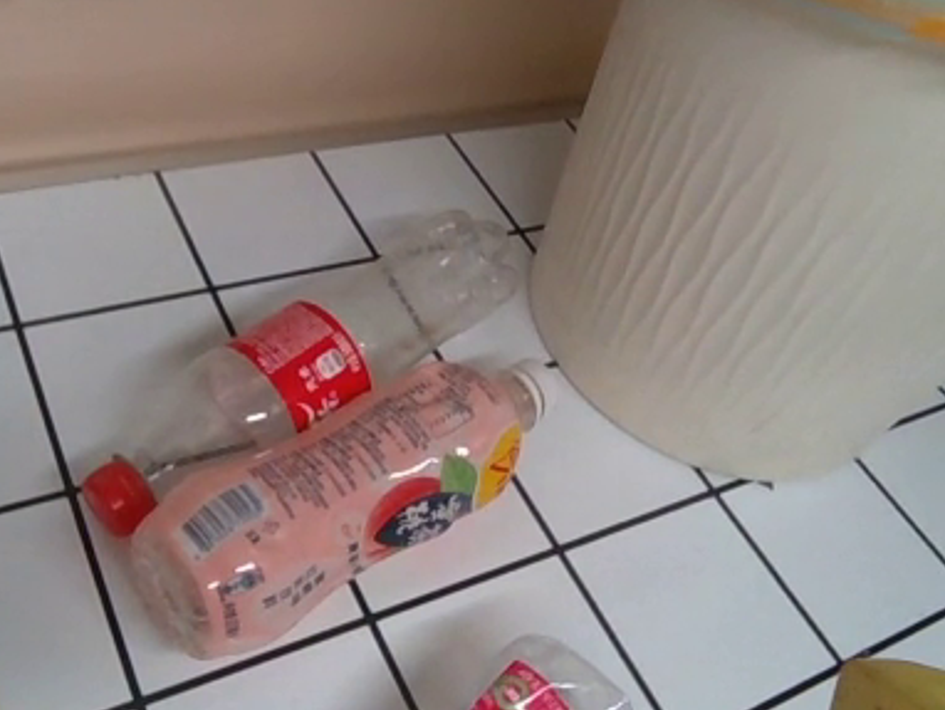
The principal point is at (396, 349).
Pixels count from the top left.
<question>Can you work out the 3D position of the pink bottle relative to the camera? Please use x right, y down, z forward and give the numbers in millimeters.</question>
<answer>(-48, 67, 361)</answer>
